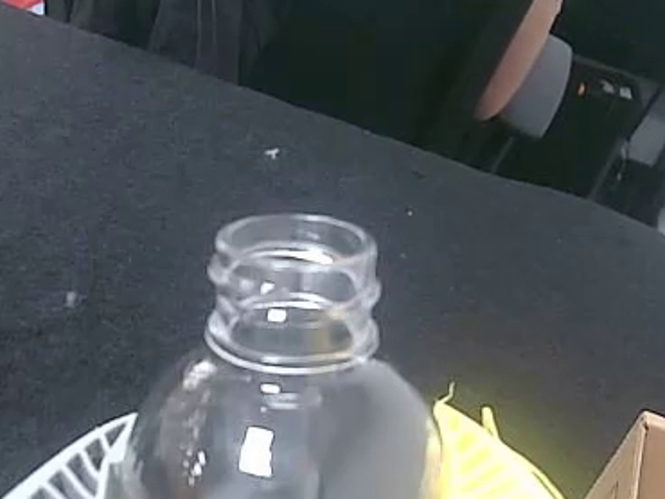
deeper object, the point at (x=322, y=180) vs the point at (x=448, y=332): The point at (x=322, y=180)
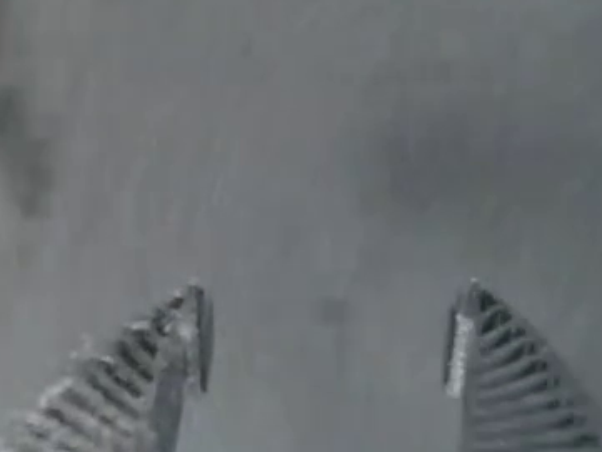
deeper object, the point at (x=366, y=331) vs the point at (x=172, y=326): The point at (x=366, y=331)
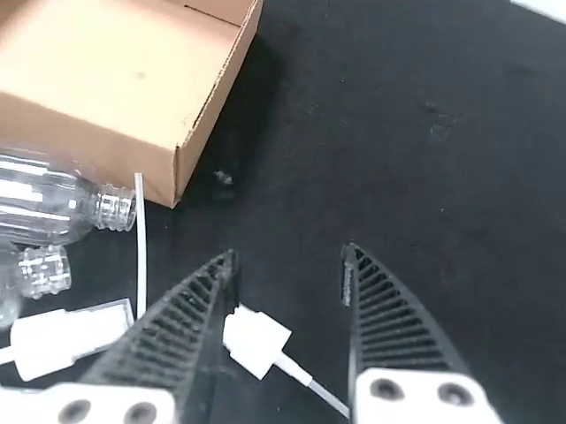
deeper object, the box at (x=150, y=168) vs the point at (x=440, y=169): The point at (x=440, y=169)
